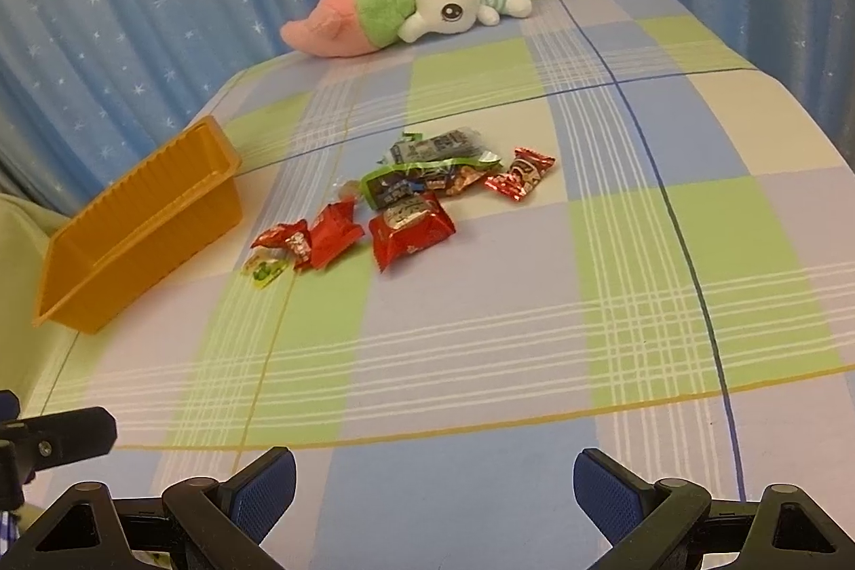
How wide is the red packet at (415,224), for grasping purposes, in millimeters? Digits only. 38
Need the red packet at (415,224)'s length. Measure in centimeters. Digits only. 5.7
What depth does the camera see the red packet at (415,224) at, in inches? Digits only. 14.0
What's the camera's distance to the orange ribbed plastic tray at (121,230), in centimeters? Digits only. 55.5
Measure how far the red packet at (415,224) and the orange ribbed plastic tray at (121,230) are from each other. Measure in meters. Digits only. 0.439
